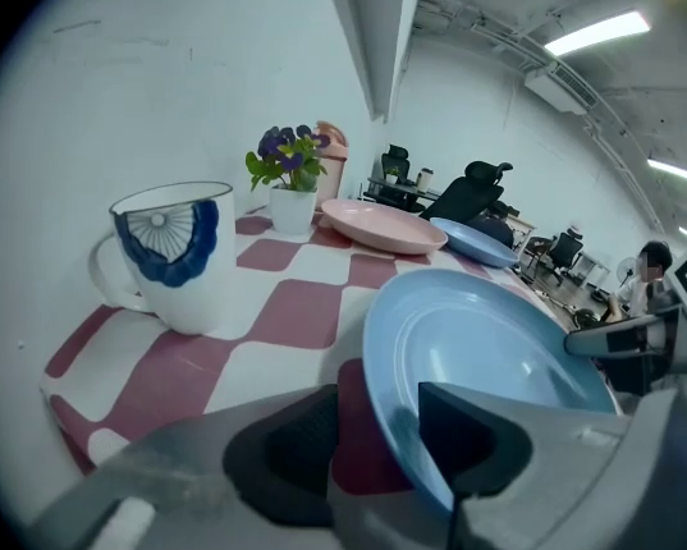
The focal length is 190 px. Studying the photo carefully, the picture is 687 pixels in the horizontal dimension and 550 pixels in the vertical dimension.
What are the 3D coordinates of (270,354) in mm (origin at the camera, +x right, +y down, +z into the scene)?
(-50, 53, 122)

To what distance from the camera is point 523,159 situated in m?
2.048

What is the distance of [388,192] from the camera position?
7.433 ft

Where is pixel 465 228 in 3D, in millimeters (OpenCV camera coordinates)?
(362, -148, 504)

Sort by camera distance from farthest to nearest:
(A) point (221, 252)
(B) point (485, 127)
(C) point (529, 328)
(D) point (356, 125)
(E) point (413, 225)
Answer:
(B) point (485, 127) → (D) point (356, 125) → (E) point (413, 225) → (C) point (529, 328) → (A) point (221, 252)

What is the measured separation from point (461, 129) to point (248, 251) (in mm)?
3430

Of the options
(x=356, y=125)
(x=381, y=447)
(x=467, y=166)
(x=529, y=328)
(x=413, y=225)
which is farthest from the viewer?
(x=356, y=125)

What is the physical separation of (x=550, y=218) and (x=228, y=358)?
4.622 meters

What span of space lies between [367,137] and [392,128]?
108.4 cm

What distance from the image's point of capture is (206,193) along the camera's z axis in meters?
0.118

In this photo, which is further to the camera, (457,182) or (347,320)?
(457,182)

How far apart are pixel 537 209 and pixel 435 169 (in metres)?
2.106

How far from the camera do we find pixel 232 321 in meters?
0.139

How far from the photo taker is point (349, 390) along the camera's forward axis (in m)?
0.107

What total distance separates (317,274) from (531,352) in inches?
10.06

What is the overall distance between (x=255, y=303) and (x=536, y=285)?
3297 mm

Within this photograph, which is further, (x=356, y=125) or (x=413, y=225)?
(x=356, y=125)

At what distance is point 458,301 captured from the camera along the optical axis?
0.183 metres

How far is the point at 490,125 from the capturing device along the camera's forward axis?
6.529ft

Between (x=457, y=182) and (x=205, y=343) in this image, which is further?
(x=457, y=182)

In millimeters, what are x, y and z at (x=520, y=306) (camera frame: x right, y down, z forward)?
(208, 36, 169)

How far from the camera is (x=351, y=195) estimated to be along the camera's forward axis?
5.604ft

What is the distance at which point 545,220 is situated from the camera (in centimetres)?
237.1
